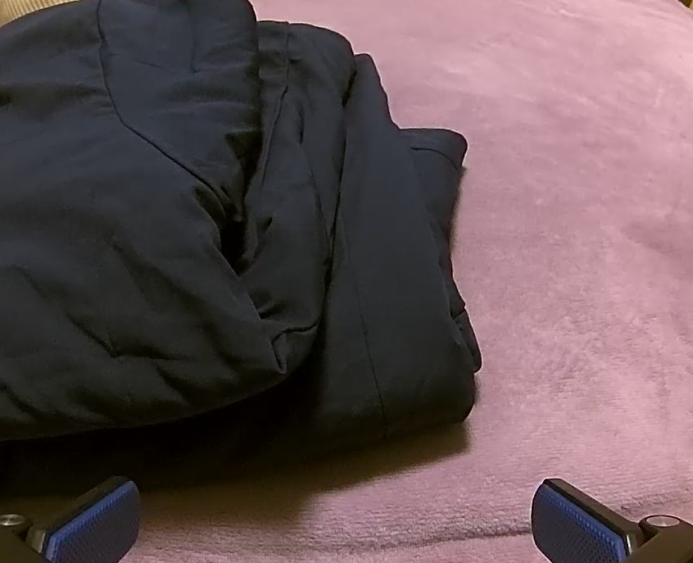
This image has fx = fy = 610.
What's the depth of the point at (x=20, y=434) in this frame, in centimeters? 20.6 centimeters
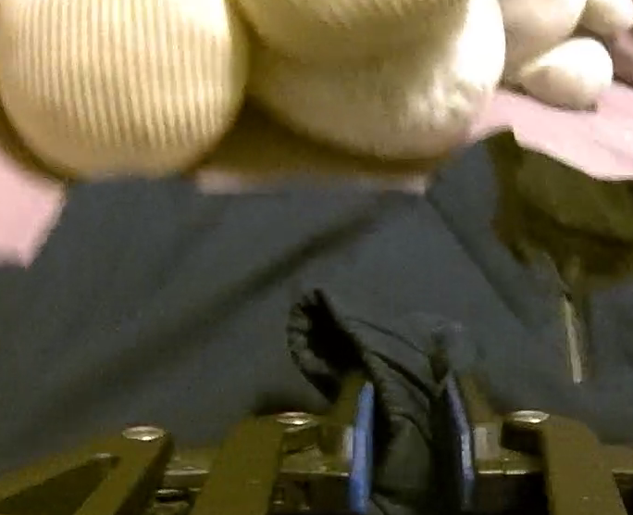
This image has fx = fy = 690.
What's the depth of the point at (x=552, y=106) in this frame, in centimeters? 51.3 centimeters
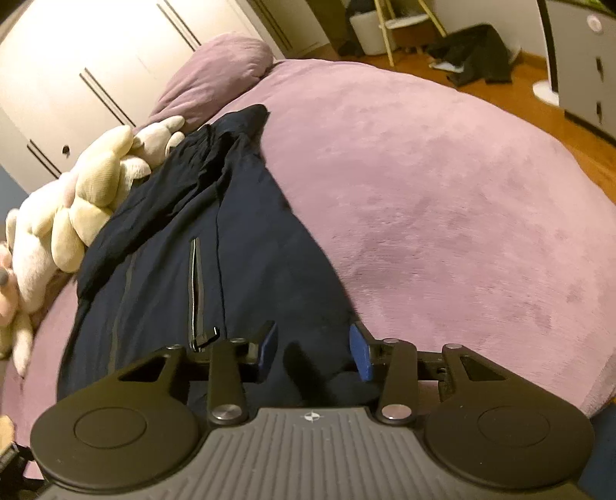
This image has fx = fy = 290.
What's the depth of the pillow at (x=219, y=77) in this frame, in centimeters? 74.6 centimeters
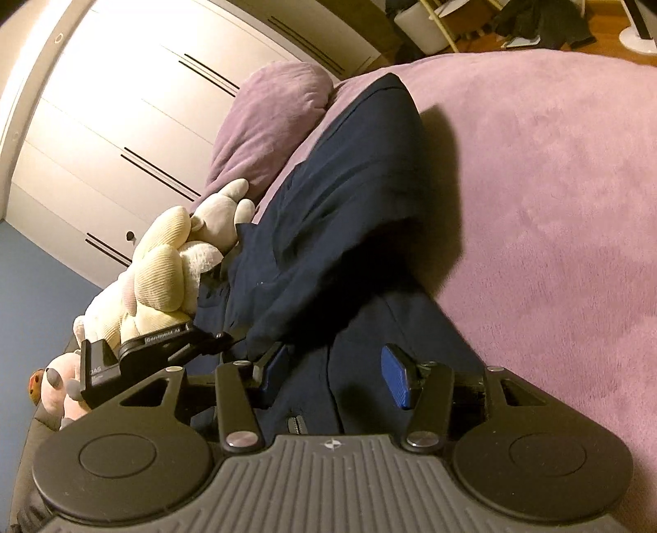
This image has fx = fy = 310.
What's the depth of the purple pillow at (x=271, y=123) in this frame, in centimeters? 69.6 centimeters
